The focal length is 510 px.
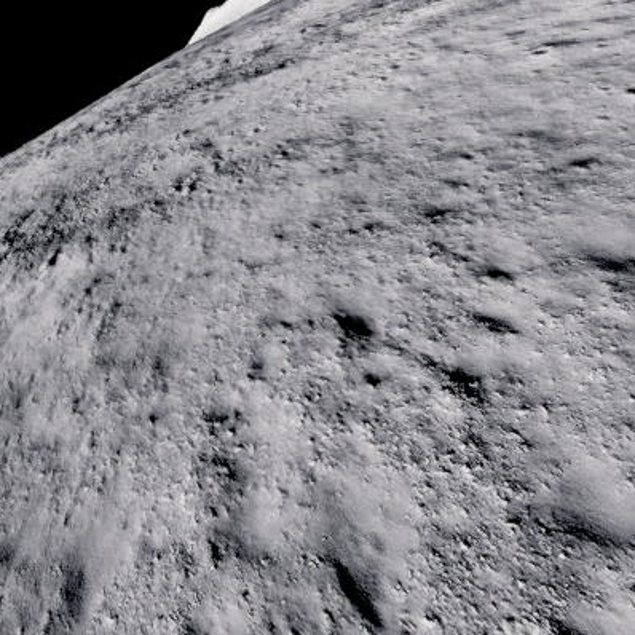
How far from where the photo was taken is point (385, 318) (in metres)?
8.97

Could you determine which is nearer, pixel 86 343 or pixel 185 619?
pixel 185 619

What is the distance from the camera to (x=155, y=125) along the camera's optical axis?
92.2 feet

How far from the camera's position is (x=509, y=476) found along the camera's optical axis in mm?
6424

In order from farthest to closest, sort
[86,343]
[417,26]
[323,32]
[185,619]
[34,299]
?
[323,32]
[417,26]
[34,299]
[86,343]
[185,619]

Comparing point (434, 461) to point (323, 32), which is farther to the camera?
point (323, 32)

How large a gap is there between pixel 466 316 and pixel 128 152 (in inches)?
905

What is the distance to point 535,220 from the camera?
917 centimetres

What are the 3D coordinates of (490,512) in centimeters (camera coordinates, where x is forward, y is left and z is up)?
(623, -193, -218)

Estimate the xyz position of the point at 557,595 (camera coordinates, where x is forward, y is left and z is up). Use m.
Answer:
(5.50, -2.32, -2.68)

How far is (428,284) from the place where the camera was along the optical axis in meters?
9.14

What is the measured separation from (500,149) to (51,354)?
11.7 meters

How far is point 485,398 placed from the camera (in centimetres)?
721

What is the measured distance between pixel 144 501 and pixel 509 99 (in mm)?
11827

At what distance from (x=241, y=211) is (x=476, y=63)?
811 centimetres

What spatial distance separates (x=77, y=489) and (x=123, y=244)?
357 inches

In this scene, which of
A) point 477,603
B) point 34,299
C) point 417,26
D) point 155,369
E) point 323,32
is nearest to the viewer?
point 477,603

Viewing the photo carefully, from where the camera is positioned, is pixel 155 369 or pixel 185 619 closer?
pixel 185 619

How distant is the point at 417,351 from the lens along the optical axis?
26.9ft

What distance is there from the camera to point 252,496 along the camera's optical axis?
748 centimetres

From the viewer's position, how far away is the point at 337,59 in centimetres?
2094

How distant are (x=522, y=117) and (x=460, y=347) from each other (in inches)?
264

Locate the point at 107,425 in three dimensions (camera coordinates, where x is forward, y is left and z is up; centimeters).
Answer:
(974, 403, -201)
